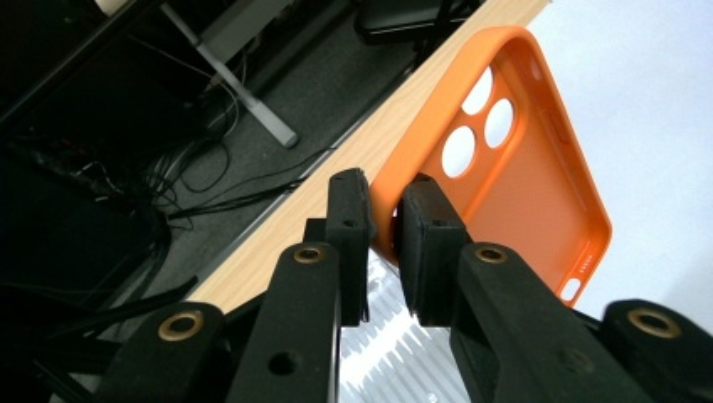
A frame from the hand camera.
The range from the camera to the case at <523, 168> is 166 mm.
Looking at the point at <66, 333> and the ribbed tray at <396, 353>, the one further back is the point at <66, 333>.
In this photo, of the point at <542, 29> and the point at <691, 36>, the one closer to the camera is the point at <691, 36>.
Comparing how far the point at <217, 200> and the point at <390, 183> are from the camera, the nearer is the point at <390, 183>.
